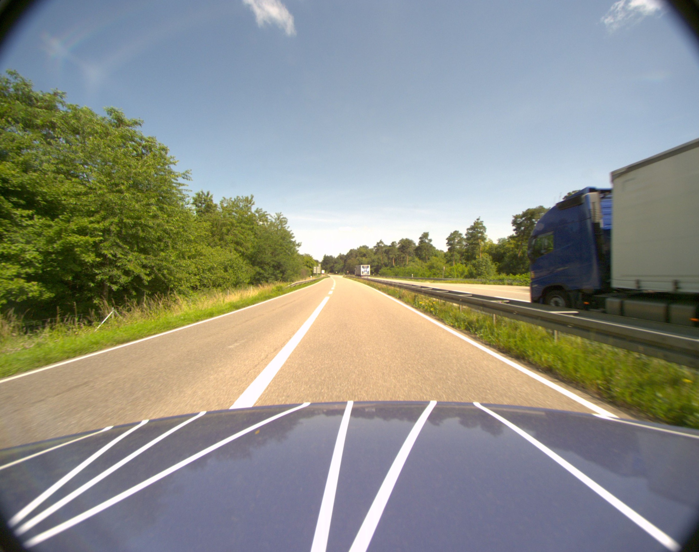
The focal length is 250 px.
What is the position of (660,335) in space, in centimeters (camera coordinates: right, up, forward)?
(686, -127, 545)

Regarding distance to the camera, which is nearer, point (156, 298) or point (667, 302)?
point (667, 302)

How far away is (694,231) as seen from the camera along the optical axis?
17.8 ft

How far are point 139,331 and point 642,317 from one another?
529 inches

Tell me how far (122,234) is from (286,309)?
8022mm

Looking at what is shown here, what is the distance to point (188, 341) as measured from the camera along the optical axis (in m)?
6.64

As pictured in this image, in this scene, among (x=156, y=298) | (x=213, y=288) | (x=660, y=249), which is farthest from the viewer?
(x=213, y=288)

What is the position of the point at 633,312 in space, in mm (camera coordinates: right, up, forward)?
(6847, -814, 5947)

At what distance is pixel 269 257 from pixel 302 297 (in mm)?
24611

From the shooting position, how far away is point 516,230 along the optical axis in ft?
187

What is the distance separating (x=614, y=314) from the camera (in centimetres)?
625

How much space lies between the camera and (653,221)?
5.40 metres

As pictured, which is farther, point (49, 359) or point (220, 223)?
point (220, 223)

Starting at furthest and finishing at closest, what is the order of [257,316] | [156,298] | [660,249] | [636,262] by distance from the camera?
[156,298]
[257,316]
[636,262]
[660,249]

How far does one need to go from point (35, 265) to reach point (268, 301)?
9.53 meters

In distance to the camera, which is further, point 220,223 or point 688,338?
point 220,223

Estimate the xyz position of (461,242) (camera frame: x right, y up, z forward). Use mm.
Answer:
(35823, 11736, 79677)

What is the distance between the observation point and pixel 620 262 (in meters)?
6.04

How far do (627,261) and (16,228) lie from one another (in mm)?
17235

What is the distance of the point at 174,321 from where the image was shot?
9.20 meters

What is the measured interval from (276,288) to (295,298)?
3.83m

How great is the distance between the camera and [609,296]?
634cm

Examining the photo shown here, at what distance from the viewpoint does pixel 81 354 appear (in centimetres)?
546
